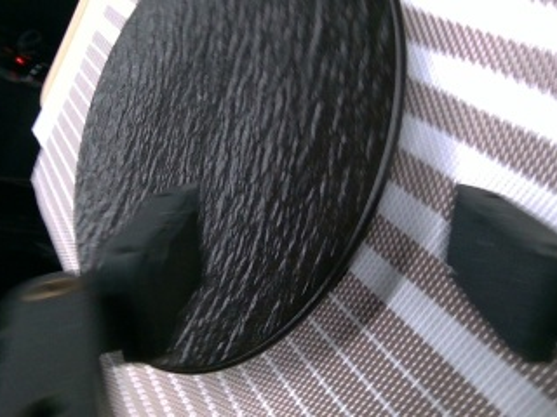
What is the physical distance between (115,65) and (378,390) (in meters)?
0.23

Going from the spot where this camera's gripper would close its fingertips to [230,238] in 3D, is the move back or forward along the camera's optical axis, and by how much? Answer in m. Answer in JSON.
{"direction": "forward", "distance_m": 0.047}

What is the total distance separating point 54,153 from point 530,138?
343 mm

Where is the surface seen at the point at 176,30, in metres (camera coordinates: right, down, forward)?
(-0.055, -0.097, 0.209)

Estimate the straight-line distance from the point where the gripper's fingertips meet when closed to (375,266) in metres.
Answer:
0.03

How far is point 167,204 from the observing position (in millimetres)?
94

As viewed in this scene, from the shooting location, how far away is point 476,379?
0.10 m

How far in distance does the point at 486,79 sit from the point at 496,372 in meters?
0.09

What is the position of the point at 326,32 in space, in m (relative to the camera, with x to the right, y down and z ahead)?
(0.018, -0.066, 0.139)

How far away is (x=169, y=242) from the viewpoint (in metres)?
0.08

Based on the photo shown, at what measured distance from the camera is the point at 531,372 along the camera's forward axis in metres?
0.09

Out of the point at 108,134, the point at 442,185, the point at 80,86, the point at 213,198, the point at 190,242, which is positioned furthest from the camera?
the point at 80,86

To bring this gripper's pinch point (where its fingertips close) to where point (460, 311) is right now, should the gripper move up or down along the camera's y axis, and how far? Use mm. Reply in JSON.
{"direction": "down", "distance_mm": 23}

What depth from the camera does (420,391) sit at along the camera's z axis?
0.11 meters

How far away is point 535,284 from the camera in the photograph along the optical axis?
0.206ft

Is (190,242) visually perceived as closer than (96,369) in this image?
No

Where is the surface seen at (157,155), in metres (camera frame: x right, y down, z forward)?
(-0.065, -0.029, 0.208)

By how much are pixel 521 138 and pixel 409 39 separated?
5.5cm

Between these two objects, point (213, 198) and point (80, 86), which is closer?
point (213, 198)

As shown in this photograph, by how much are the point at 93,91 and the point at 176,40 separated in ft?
0.41

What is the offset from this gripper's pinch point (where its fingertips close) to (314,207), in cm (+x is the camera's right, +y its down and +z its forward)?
(-0.4, -0.8, 1.7)

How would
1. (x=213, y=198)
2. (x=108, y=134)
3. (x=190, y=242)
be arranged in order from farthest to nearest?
(x=108, y=134) > (x=213, y=198) > (x=190, y=242)

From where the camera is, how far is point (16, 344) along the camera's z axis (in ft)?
0.19

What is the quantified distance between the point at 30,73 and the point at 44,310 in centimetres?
171.9

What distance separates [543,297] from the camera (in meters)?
0.06

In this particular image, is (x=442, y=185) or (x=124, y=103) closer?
(x=442, y=185)

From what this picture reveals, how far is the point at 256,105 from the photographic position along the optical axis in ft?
0.54
